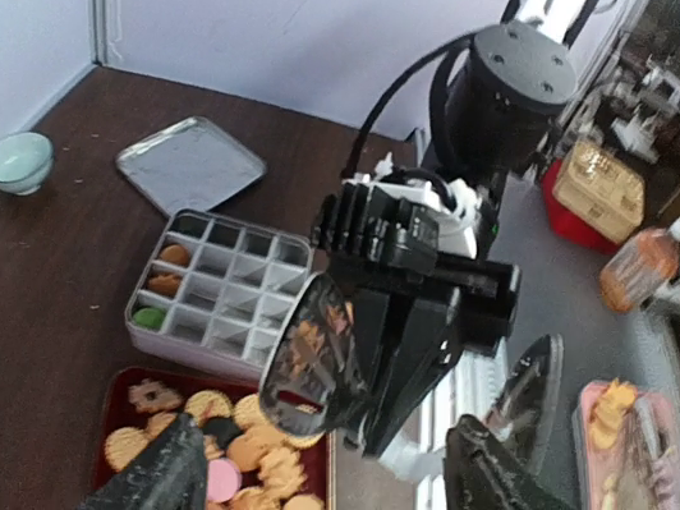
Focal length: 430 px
How distant is the red tray at (x=119, y=413) from the gripper fingertips?
(A) 39.3 cm (B) 18.5 cm
=> (A) 39.3 cm
